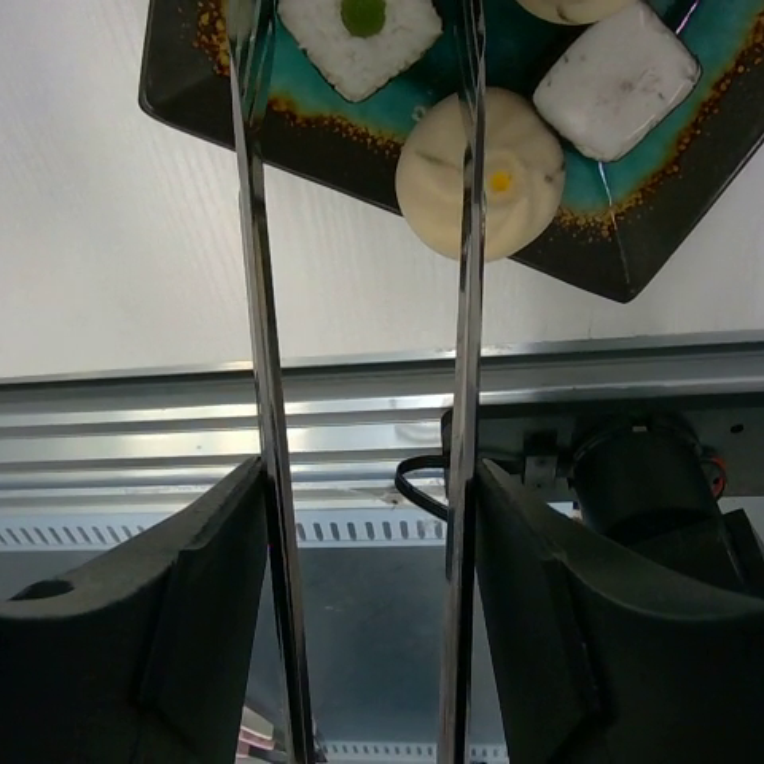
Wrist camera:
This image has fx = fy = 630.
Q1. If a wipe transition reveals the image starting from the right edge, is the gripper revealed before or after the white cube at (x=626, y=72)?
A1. After.

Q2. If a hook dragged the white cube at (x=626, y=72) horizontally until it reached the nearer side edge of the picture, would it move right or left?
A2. Right.

